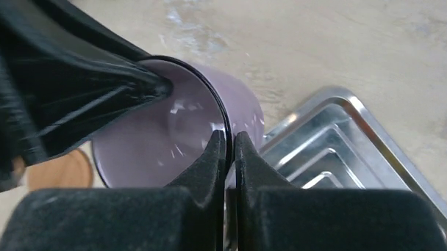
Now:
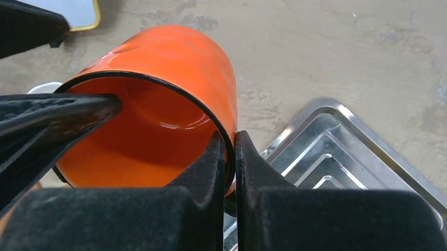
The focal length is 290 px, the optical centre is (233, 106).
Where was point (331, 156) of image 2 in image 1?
[335, 152]
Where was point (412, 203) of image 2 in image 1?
on the gripper
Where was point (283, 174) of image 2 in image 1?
[280, 165]
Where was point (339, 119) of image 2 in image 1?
[349, 113]
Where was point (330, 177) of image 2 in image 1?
[330, 173]
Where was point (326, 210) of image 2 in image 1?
on the gripper
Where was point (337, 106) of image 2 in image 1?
[350, 98]
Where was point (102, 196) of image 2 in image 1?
on the gripper
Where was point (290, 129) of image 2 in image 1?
[293, 117]
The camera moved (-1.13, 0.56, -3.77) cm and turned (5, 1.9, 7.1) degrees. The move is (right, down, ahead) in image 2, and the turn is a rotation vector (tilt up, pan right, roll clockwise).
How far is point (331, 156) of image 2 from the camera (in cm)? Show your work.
In image 1: (335, 152)
Lens distortion: small
With the camera's turn undone = (335, 152) rotated by (-5, -1.9, -7.1) degrees = (332, 165)
Parallax in y = 165 - 156 = 9 px, too small to triangulate
Depth by eye: about 41.0 cm
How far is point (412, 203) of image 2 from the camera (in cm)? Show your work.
In image 1: it moves with the camera, so can't triangulate
Depth by eye: about 3.3 cm
